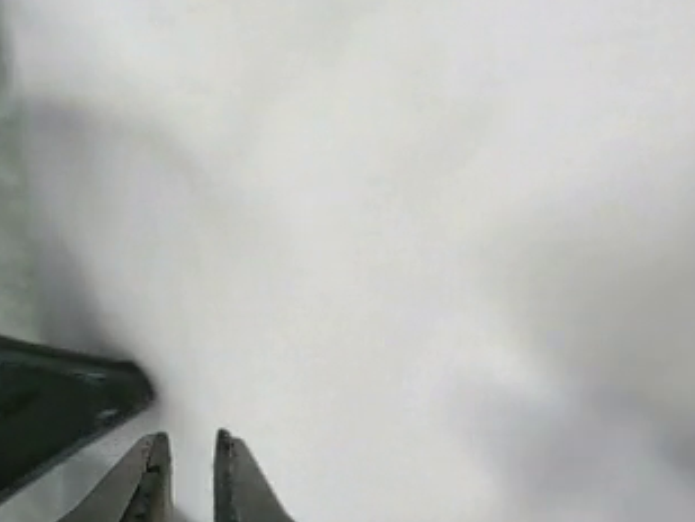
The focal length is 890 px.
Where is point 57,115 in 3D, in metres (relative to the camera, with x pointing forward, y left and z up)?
(0.294, 0.098, 0.049)

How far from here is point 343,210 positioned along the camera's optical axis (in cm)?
21.1

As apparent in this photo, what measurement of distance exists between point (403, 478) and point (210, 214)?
8.9 centimetres

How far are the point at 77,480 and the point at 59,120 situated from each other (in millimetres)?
190

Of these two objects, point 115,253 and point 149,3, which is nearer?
point 149,3

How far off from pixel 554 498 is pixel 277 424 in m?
0.084

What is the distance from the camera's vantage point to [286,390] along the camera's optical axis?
24.4 centimetres

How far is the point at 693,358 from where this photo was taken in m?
0.173

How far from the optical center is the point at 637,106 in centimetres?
16.1

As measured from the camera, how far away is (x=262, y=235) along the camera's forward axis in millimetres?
233

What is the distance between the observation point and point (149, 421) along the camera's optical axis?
0.998ft

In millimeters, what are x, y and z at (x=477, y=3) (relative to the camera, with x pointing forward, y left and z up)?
(177, -24, 48)

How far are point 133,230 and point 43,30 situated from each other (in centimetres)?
7.2

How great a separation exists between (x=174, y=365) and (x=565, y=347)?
140 mm

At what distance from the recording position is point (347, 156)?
20.7 centimetres

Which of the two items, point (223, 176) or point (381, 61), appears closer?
point (381, 61)

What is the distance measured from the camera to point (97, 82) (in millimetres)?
268

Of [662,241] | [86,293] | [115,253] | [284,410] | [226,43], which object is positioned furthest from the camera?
[86,293]

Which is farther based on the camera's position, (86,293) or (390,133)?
(86,293)

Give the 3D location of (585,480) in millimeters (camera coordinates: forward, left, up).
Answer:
(194, -51, -47)

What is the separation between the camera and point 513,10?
173 millimetres

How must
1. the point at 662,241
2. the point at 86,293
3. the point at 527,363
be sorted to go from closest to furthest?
the point at 662,241 < the point at 527,363 < the point at 86,293

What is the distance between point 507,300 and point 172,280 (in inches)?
4.74
